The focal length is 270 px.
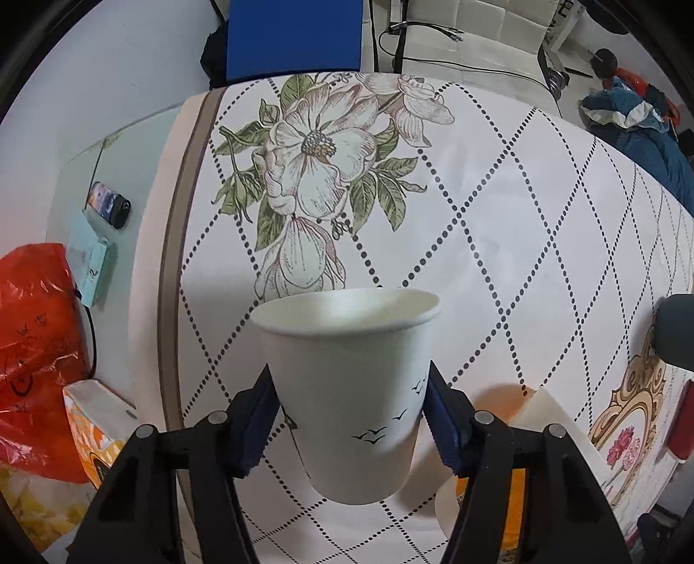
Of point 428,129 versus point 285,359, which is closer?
point 285,359

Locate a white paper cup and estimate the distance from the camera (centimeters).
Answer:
(347, 391), 7.4 centimeters

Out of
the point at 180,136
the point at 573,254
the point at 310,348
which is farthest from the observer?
the point at 180,136

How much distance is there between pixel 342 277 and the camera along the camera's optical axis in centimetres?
14.5

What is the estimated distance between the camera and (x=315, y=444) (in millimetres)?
84

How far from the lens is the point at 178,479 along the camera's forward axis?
0.158 meters

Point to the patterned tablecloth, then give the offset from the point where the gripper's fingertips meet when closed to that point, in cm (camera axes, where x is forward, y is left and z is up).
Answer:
(499,208), offset (0.5, -9.0, 8.6)

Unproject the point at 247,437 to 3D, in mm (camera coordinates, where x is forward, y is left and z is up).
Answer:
(70, 31, -45)

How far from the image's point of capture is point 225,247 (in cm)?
15.0

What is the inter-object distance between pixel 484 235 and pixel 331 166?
98 mm

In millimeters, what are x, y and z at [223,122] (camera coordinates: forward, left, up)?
(149, 92, 126)

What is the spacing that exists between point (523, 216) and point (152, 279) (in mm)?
255

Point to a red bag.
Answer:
(35,356)

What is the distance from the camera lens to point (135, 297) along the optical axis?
15.8 cm

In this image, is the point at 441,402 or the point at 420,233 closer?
the point at 441,402

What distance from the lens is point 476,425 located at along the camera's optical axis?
70 mm

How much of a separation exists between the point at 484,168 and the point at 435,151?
0.033m

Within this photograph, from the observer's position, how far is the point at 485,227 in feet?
0.448

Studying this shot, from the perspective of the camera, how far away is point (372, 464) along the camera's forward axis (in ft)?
0.274

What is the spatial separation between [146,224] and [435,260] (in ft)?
0.678
